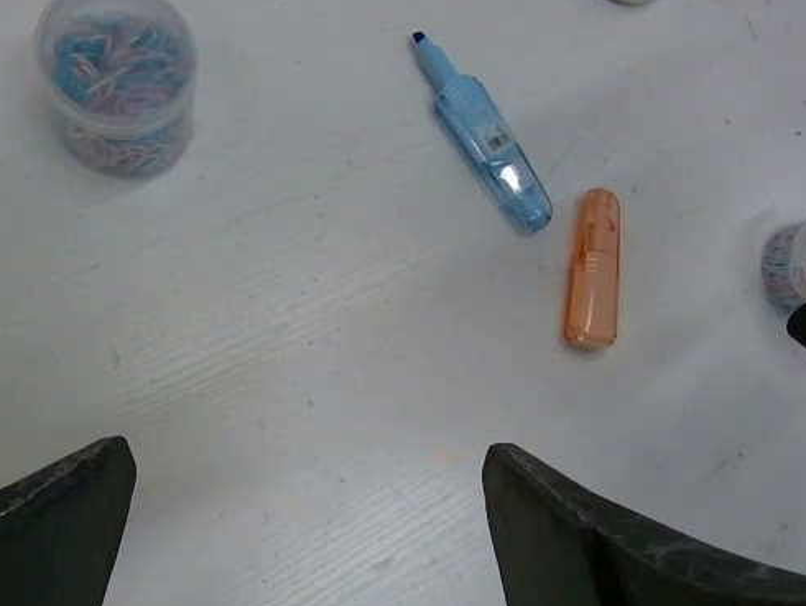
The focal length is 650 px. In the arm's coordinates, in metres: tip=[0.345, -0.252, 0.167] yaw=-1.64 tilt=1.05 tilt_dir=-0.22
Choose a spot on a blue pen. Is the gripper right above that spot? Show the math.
Blue pen: at (466, 109)
Where the gripper would land: (233, 466)
Gap right in the image: about 0.108 m
Gap up in the image: about 0.177 m
Image right, in the arm's axes = (cos(yaw), sin(yaw)) = (cos(-1.64), sin(-1.64)) = (-0.069, -0.998)
Image up, in the arm's axes = (-sin(yaw), cos(yaw)) = (0.998, -0.069)
Move = gap right * image right + gap up * image up = 0.108 * (-0.069, -0.998) + 0.177 * (0.998, -0.069) = (0.169, -0.120) m
Goal = tip + move = (0.345, -0.252) + (0.169, -0.120) = (0.514, -0.372) m
Distance to move = sqrt(0.169^2 + (-0.120)^2) = 0.207 m
Lined up (within 0.02 m)? 0.207 >= 0.02, so no
